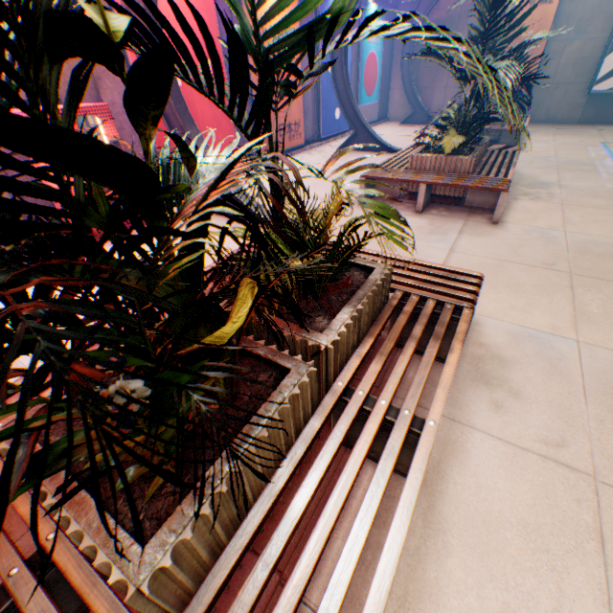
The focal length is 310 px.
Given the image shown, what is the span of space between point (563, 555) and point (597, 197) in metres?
7.36

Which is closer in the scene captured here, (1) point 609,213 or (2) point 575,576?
(2) point 575,576

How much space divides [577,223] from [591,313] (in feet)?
9.48

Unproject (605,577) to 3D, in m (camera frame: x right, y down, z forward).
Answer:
(1.61, 1.46, 1.65)

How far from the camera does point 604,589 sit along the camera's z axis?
1610mm

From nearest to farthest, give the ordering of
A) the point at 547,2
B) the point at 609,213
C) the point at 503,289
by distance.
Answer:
the point at 503,289 < the point at 609,213 < the point at 547,2

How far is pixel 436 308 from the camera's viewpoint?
268 cm

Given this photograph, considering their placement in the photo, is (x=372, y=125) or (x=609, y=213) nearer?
(x=609, y=213)

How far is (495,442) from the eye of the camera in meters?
2.27

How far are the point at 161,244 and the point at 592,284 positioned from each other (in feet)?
16.1

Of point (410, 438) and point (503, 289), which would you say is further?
point (503, 289)

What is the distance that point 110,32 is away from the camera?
824 millimetres

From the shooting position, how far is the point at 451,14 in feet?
46.8

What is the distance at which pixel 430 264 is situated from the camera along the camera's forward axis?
3.18 metres

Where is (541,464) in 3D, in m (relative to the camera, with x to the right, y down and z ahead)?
(1.64, 1.10, 2.13)

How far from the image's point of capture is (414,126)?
619 inches

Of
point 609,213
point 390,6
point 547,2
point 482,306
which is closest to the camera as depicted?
point 482,306

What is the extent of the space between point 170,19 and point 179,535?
882 centimetres

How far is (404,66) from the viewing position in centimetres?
1497

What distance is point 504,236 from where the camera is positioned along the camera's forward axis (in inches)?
199

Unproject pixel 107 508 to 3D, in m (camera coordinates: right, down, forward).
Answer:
(-0.82, 0.84, 1.27)

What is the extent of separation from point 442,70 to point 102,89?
1644cm

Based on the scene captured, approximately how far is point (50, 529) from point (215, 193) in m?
1.69
